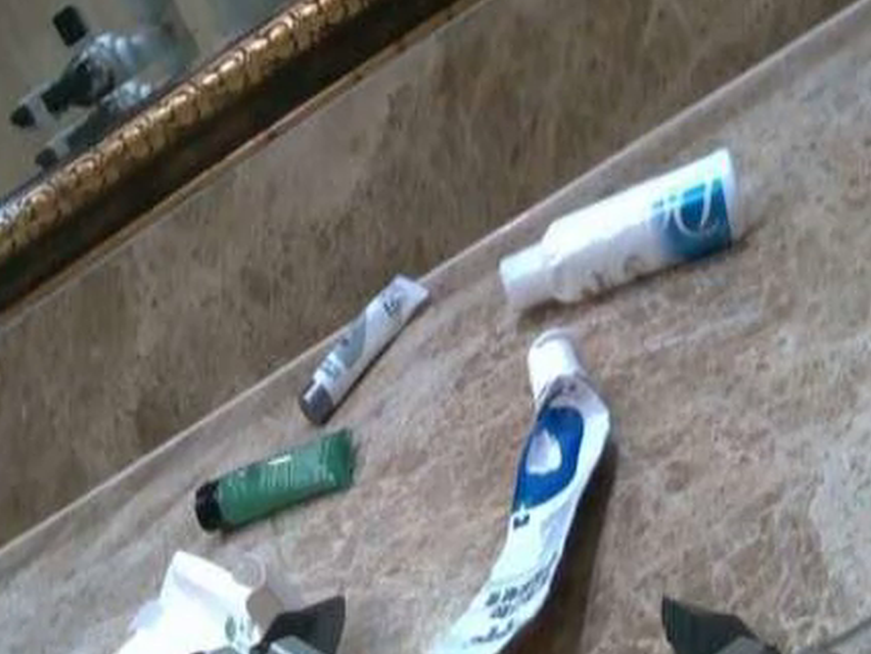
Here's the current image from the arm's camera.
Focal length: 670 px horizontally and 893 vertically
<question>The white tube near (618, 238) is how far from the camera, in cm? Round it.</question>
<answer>The white tube near (618, 238) sits about 38 cm away.</answer>
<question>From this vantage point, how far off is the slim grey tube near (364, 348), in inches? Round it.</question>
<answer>It's roughly 19 in from the lens.</answer>
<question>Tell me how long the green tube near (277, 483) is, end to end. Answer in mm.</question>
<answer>Probably 101 mm.</answer>
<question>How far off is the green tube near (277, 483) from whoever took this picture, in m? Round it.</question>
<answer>That's 0.40 m.</answer>
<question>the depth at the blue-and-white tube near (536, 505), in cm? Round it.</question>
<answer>Looks like 30 cm.</answer>
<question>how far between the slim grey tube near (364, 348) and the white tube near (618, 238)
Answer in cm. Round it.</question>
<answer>Best guess: 19 cm.</answer>
